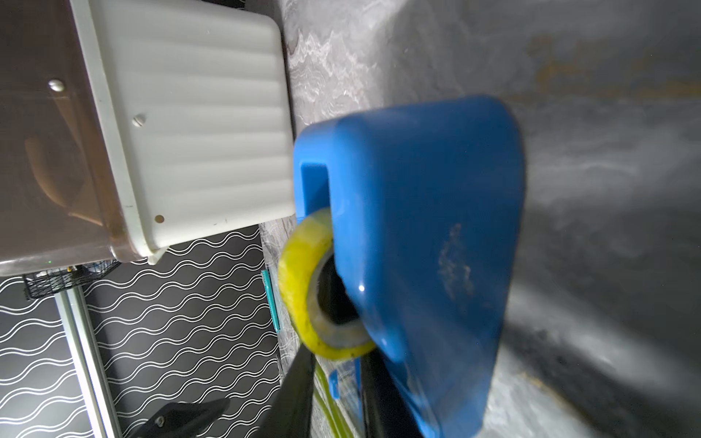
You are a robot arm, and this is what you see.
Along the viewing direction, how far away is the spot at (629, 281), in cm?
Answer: about 5.0 cm
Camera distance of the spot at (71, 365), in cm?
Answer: about 53.6 cm
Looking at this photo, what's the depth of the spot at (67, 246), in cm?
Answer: about 16.8 cm
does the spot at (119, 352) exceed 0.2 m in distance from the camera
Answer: yes
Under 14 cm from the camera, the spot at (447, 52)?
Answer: yes
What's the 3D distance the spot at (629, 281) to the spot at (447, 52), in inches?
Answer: about 2.8 in
